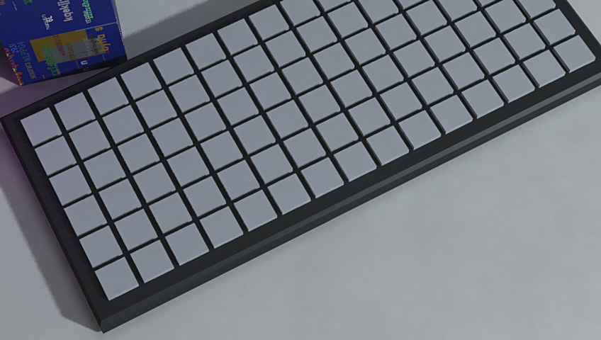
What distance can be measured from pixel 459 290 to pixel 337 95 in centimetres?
12.0

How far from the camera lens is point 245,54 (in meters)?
0.640

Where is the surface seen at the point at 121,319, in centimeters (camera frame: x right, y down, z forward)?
(-8.7, 7.2, 58.5)

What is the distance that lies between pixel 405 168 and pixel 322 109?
0.053m

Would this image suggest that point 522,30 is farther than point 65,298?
Yes

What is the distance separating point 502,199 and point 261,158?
12.5 cm

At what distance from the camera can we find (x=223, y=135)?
0.619 m

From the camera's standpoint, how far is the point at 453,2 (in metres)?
0.652

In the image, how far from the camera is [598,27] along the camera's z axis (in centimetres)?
66.4

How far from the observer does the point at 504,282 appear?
60.0cm

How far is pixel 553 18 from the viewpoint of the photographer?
647 mm

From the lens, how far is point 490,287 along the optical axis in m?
0.599

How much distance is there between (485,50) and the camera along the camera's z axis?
0.639 m

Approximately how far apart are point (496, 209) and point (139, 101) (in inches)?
7.59

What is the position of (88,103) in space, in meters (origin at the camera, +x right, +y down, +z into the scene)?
(-0.111, -0.035, 0.628)

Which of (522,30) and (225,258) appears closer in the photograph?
(225,258)

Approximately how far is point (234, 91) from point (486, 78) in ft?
0.435

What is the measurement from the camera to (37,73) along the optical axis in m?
0.645

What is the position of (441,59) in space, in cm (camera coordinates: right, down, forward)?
(7.4, -5.8, 63.7)

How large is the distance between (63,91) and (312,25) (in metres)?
0.137
